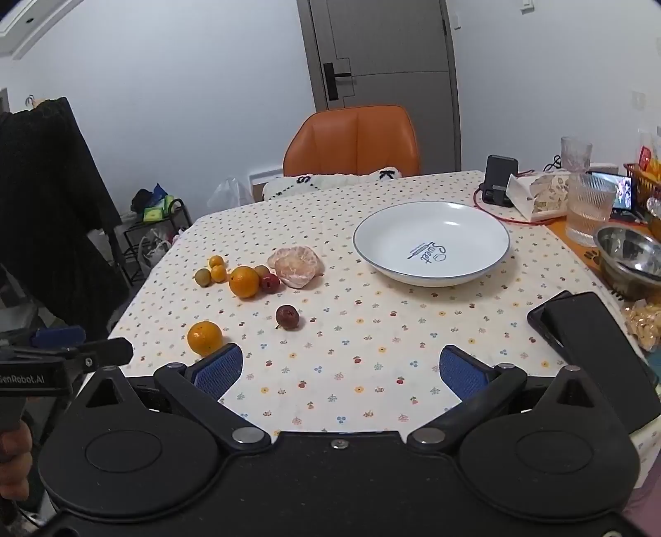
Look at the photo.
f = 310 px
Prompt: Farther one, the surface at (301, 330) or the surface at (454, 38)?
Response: surface at (454, 38)

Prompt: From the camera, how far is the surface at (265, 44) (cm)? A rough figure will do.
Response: 142

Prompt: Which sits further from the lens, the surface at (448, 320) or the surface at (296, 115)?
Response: surface at (296, 115)

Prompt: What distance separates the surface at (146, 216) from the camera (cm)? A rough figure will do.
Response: 172

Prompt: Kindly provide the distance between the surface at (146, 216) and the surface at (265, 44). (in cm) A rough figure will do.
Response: 132

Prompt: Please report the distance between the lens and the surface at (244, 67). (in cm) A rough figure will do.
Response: 149

